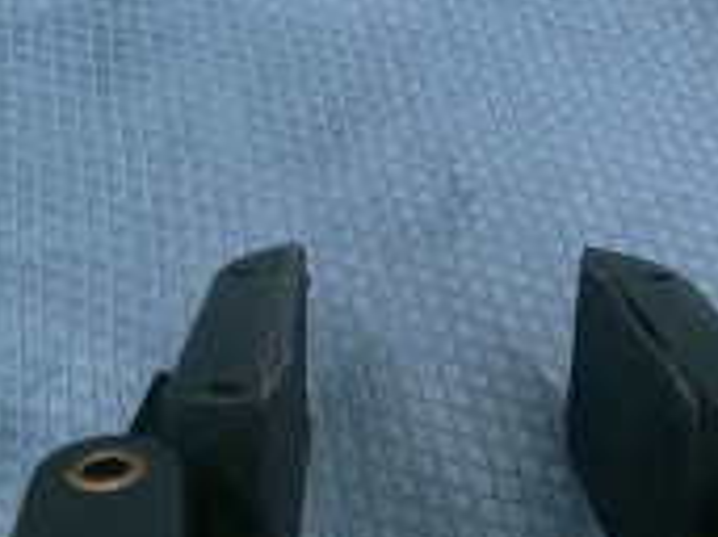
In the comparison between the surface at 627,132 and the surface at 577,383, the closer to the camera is the surface at 577,383.
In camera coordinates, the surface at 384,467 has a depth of 107 mm.
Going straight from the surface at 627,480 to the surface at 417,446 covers 34 mm.
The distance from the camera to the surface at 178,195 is 127 mm.
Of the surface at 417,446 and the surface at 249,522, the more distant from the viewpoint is the surface at 417,446.
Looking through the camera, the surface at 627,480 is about 79 mm away.
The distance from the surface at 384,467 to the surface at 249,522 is 39 mm.
